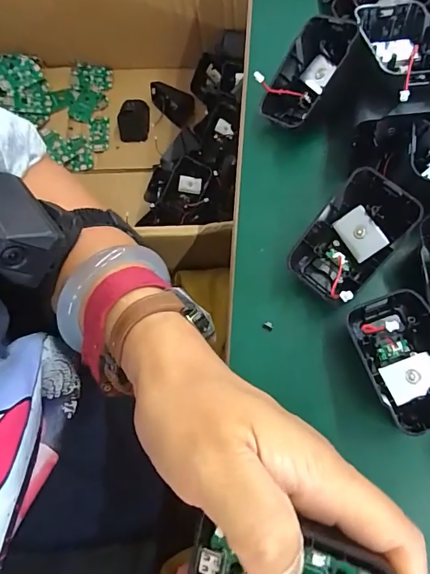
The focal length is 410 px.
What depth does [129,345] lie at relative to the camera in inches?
7.47

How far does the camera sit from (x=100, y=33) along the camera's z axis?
0.66 meters

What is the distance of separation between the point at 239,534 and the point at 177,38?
703mm

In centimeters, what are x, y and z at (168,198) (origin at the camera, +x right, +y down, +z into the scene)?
(-5.4, -11.5, 54.9)

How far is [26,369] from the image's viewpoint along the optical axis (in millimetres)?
205

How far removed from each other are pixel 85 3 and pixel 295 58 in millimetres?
494

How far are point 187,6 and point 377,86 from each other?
491 mm

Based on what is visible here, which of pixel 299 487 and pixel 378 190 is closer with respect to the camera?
pixel 299 487

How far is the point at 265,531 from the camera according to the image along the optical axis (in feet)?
0.40

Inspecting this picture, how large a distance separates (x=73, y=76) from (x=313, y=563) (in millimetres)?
759

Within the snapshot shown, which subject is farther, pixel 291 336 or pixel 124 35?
pixel 124 35

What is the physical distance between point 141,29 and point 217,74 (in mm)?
134

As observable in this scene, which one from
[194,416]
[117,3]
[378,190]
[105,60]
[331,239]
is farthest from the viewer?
[105,60]

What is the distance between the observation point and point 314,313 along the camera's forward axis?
23.5cm

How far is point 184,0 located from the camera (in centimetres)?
59.0

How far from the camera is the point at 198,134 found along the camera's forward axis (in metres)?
0.61

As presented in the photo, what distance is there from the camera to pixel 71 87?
0.70 metres

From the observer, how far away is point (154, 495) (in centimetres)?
28.5

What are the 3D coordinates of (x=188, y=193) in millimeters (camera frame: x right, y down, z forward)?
(-29, -120, 538)

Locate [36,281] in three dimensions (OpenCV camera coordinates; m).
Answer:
(-0.087, -0.003, 0.221)

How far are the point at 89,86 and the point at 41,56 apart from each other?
0.09m

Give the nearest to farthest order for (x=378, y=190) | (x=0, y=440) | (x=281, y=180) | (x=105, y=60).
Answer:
(x=0, y=440) < (x=378, y=190) < (x=281, y=180) < (x=105, y=60)

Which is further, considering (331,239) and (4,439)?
(331,239)
